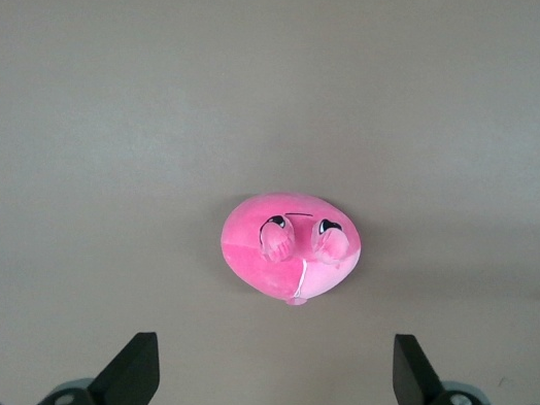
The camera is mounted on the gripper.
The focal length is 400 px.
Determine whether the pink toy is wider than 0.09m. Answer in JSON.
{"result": true}

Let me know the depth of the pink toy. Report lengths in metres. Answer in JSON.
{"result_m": 0.454}

